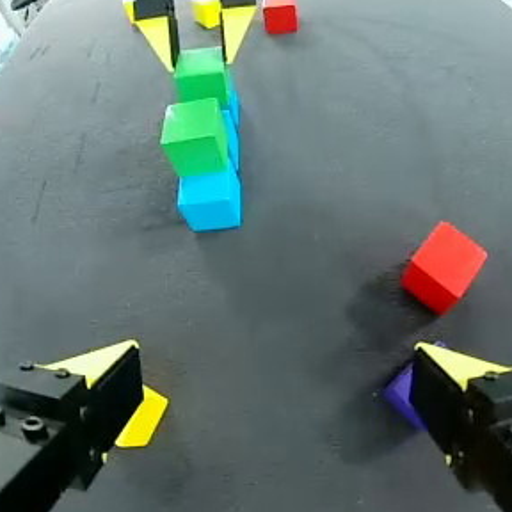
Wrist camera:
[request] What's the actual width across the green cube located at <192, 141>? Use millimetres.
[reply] 33 millimetres
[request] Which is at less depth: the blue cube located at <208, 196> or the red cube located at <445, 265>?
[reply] The red cube
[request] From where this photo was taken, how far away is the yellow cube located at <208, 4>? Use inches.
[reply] 12.9 inches
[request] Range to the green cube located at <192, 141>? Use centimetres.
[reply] 18.6 centimetres
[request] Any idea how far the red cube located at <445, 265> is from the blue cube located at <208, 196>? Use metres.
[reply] 0.127 metres
